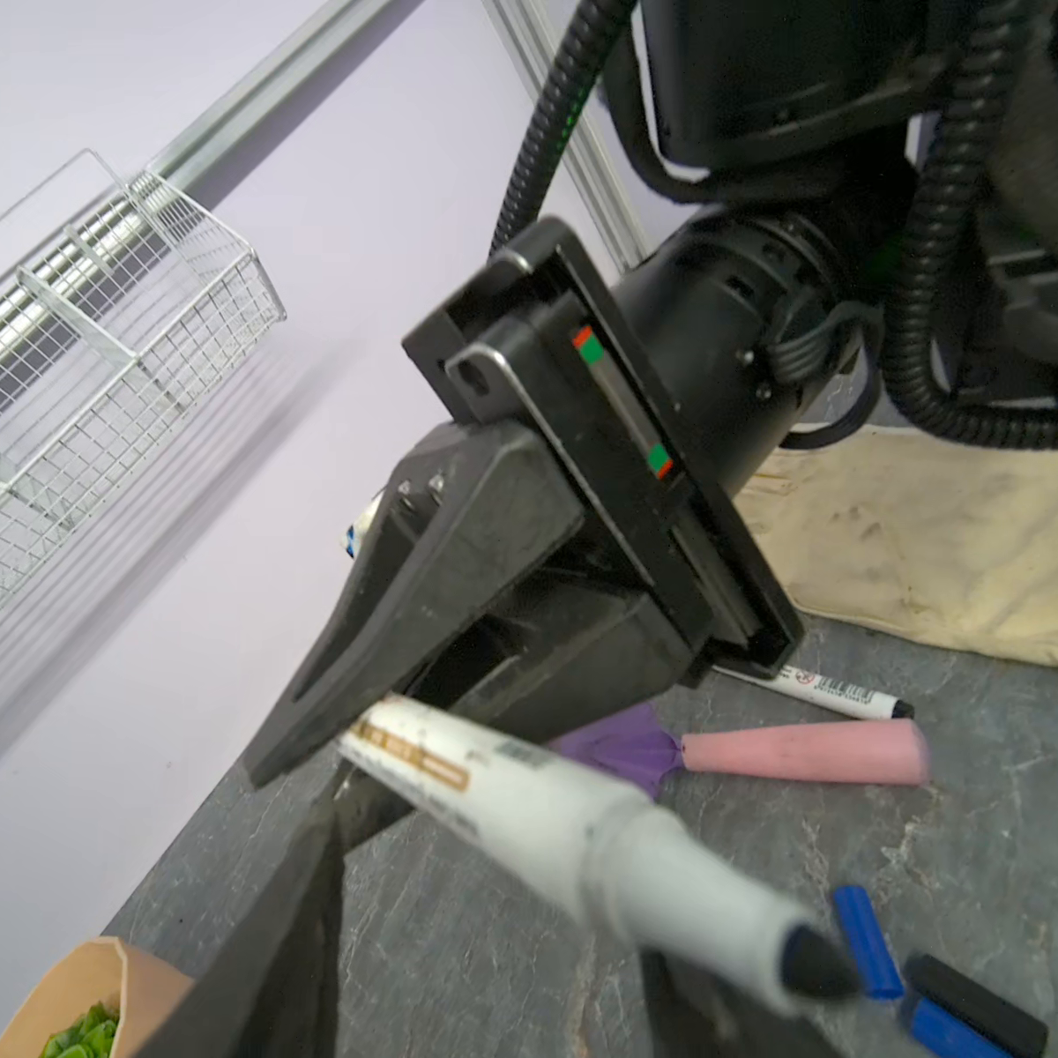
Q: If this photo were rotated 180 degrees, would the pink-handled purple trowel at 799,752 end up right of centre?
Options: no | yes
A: no
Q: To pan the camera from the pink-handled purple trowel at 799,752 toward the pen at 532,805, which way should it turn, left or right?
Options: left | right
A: left
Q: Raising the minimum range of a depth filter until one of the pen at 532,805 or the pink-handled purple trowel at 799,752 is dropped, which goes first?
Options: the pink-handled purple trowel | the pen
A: the pen
